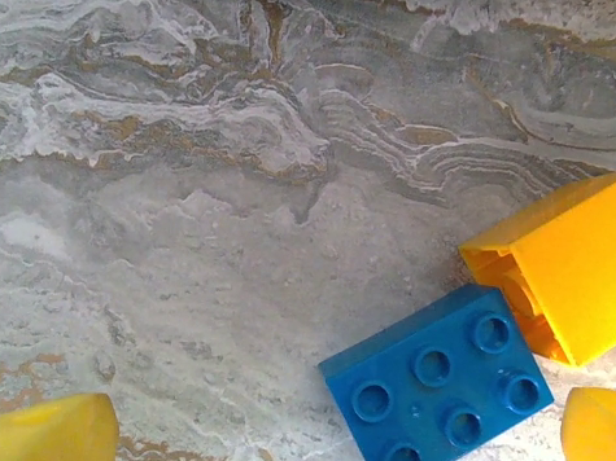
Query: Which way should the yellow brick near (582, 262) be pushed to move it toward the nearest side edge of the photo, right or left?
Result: right
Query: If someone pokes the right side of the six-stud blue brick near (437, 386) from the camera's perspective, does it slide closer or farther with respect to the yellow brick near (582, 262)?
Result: farther
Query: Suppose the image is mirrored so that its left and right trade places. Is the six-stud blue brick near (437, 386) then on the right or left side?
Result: left
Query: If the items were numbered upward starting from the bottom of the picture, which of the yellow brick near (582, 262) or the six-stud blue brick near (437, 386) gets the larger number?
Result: the yellow brick
